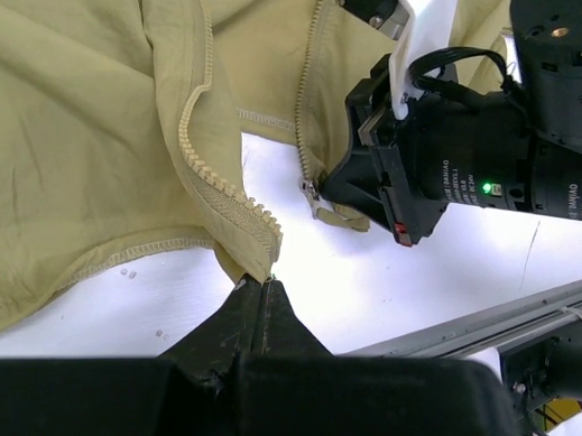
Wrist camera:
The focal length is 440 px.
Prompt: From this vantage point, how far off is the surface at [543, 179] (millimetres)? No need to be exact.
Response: 197

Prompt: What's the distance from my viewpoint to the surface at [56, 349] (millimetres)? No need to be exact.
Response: 226

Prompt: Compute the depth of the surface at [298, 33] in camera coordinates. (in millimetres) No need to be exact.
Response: 340

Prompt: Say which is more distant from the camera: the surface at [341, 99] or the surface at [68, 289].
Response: surface at [341, 99]

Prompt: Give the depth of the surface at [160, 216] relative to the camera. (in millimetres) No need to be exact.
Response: 261

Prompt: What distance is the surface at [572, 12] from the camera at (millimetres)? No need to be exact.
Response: 139

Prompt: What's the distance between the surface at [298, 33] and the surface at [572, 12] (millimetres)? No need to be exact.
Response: 230

